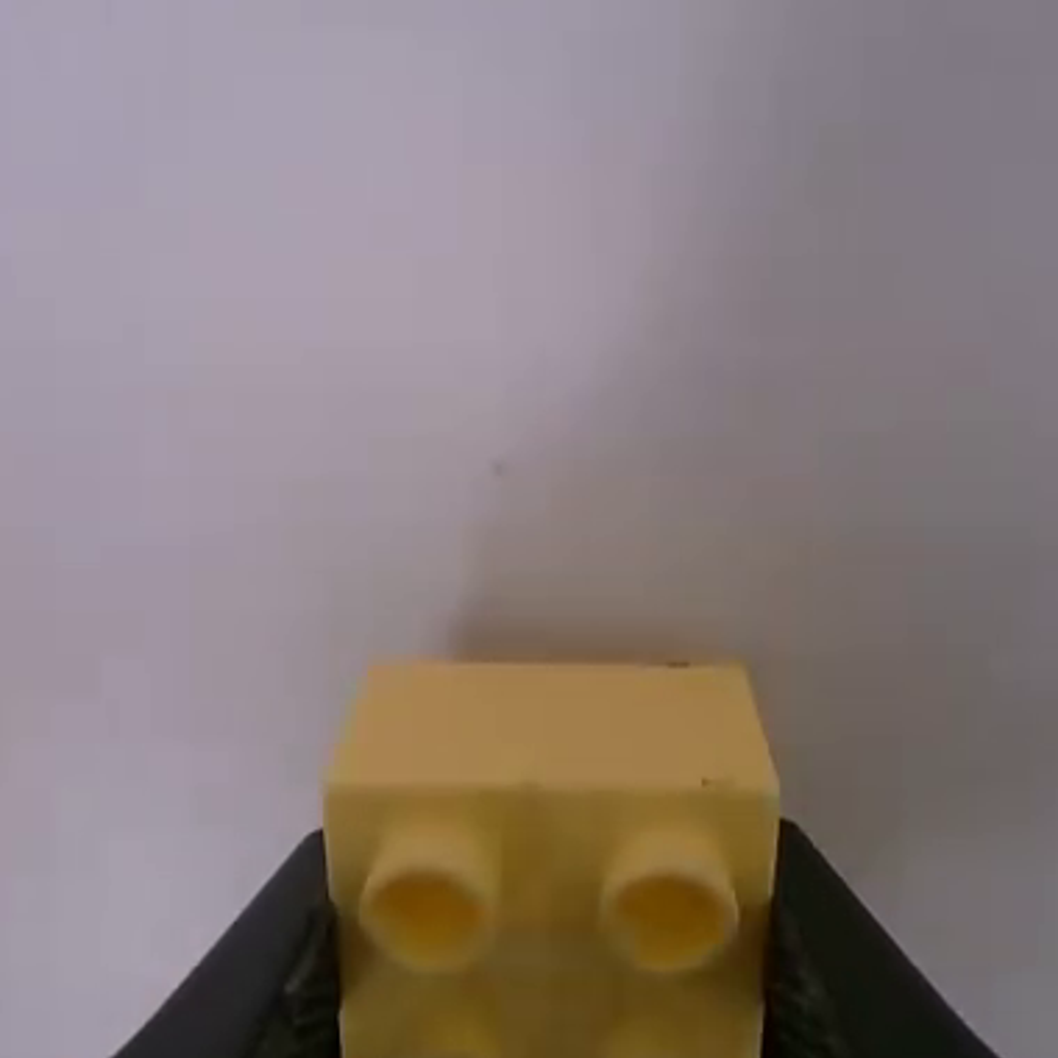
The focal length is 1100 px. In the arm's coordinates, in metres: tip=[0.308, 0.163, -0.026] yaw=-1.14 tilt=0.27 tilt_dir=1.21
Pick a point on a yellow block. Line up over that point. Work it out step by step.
Yellow block: at (555, 741)
Where the gripper would land: (557, 889)
Gap right in the picture ≈ 0.002 m
Gap up in the picture ≈ 0.019 m
Picture right, in the arm's axes = (cos(yaw), sin(yaw)) = (cos(-1.14), sin(-1.14)) = (0.418, -0.909)
Picture up, in the arm's axes = (-sin(yaw), cos(yaw)) = (0.909, 0.418)
Move = gap right × picture right + gap up × picture up = 0.002 × (0.418, -0.909) + 0.019 × (0.909, 0.418) = (0.018, 0.006) m
New position = tip + move = (0.308, 0.163) + (0.018, 0.006) = (0.326, 0.169) m
Length of the move = √(0.018² + 0.006²) = 0.019 m
Lined up before moving (within 0.02 m)? 0.019 < 0.02, so yes
